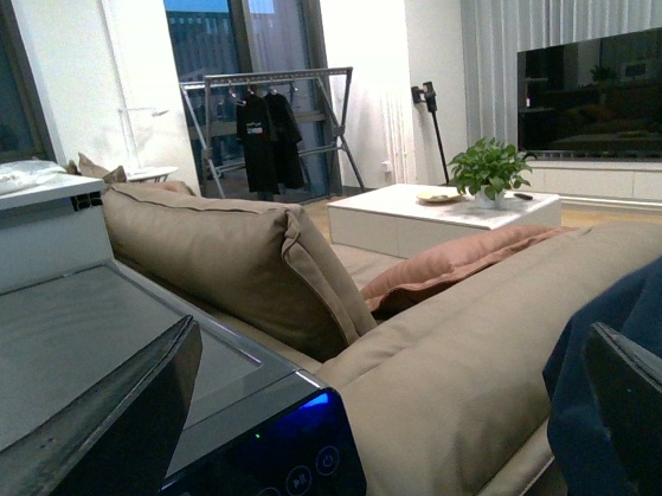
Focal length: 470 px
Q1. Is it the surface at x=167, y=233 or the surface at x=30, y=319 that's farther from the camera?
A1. surface at x=167, y=233

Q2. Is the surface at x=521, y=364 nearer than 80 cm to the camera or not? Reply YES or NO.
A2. YES.

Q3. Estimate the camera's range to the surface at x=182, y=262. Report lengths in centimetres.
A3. 76.9

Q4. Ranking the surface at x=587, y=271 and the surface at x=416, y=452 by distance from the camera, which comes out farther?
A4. surface at x=587, y=271

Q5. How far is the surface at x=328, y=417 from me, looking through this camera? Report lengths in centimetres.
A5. 29.2

